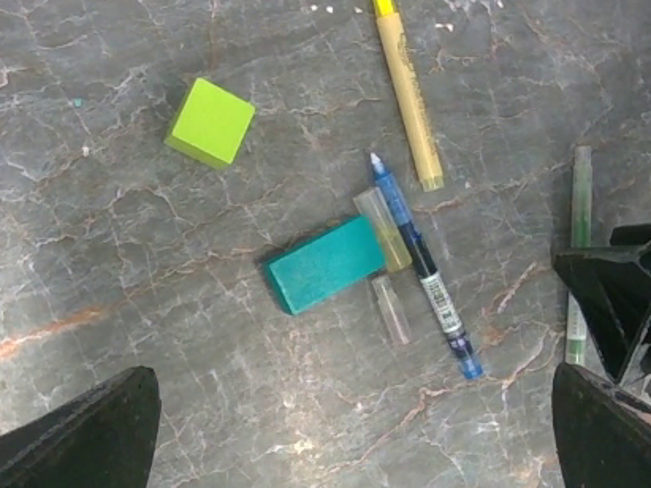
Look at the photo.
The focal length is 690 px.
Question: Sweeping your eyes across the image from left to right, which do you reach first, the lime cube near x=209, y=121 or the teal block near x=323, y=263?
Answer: The lime cube

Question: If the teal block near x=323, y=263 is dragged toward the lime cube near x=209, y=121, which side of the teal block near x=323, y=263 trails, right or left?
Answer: Right

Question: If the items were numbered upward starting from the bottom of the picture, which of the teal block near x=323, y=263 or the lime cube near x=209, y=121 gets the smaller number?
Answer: The teal block

